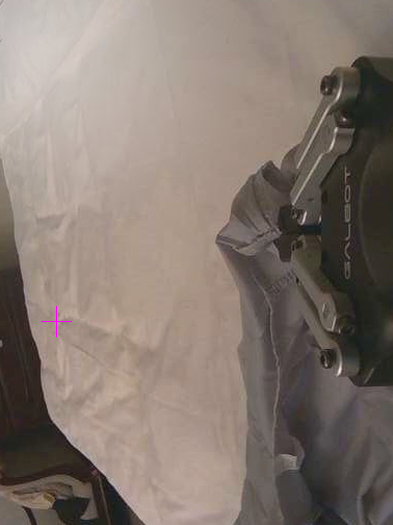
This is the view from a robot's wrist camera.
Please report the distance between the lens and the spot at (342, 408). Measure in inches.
From where the picture was taken, the spot at (342, 408) is about 12.8 inches away.
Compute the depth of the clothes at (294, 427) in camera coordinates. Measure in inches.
The distance from the camera to the clothes at (294, 427) is 13.4 inches.
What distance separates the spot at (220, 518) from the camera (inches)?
The spot at (220, 518) sits 26.3 inches from the camera.
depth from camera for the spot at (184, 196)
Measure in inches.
Seen from the camera, the spot at (184, 196) lies at a depth of 21.5 inches.
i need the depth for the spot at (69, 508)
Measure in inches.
The spot at (69, 508) appears at a camera distance of 115.6 inches.
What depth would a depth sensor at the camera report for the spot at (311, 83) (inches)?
Looking through the camera, the spot at (311, 83) is about 13.9 inches away.
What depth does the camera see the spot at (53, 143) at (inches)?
The spot at (53, 143) lies at roughly 36.1 inches from the camera.
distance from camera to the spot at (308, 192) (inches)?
From where the picture was taken, the spot at (308, 192) is about 7.3 inches away.
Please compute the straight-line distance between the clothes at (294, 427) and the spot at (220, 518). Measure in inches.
As the crow flies, the clothes at (294, 427) to the spot at (220, 518) is 17.1 inches.
